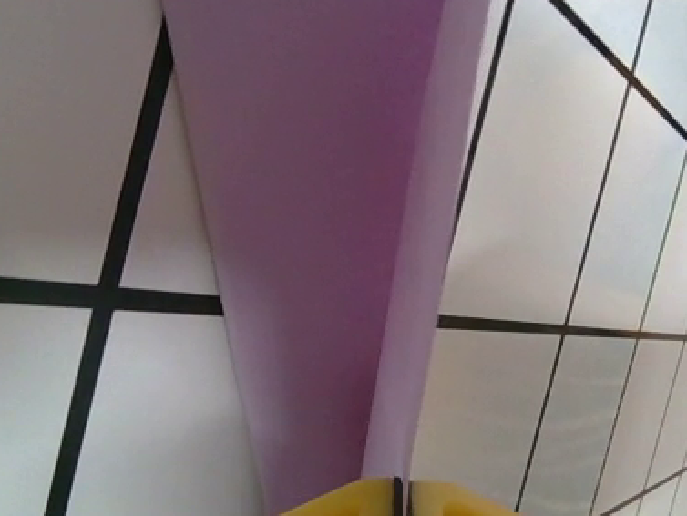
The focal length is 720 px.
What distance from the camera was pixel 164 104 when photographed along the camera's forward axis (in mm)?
120

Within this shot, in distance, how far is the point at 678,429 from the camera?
0.478m

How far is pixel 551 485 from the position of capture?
0.997ft

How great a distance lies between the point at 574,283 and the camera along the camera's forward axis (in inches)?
10.72

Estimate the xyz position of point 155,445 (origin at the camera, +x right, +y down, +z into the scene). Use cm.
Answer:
(-3.4, 3.4, 13.5)

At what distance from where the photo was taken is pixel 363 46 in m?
0.152

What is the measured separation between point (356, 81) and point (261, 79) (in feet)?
0.088

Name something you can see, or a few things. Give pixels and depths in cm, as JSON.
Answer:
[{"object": "paper", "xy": [296, 159], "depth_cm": 14.5}]

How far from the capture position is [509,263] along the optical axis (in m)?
0.226

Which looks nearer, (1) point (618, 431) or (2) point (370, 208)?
(2) point (370, 208)

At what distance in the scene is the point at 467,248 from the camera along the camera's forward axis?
8.04 inches

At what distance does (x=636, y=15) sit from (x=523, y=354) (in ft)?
0.435

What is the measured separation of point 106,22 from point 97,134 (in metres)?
0.017

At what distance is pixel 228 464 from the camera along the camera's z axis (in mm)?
151

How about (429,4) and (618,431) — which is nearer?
(429,4)

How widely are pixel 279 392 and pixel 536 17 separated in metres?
0.129

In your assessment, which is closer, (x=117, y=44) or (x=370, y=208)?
(x=117, y=44)

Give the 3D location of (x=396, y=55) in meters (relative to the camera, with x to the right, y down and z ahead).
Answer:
(0.012, -0.045, 0.161)
